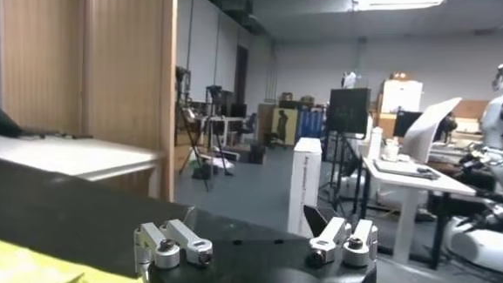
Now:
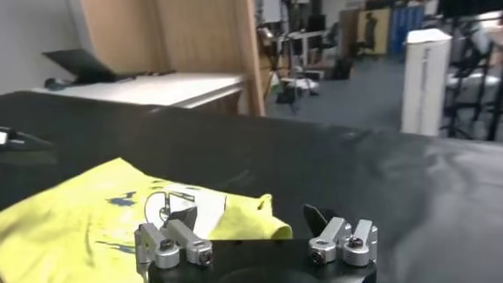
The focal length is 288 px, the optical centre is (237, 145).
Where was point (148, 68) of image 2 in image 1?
[62, 129]
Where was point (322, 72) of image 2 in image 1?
[238, 154]
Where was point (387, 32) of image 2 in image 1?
[295, 128]
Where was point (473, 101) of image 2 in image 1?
[353, 196]
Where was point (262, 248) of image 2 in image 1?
on the gripper
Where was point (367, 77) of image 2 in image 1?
[276, 164]
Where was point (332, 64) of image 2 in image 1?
[248, 148]
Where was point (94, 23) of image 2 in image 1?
[10, 74]
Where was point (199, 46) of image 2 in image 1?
[120, 117]
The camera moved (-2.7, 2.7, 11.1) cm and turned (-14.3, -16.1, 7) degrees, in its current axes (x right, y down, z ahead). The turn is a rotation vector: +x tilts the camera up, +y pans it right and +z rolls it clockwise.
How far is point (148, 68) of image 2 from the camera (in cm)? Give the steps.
In image 1: (62, 129)
Lens distortion: small
Without the rotation = (62, 129) rotated by (14.3, 16.1, -7) degrees = (150, 76)
Parallax in y = 76 − 68 = 8 px, too small to triangulate
Estimated depth ≈ 219.1 cm
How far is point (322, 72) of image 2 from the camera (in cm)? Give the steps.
In image 1: (238, 154)
Lens distortion: small
Without the rotation = (238, 154) rotated by (14.3, 16.1, -7) degrees = (319, 74)
Parallax in x = 319 − 322 = -3 px, too small to triangulate
Estimated depth ≈ 511.8 cm
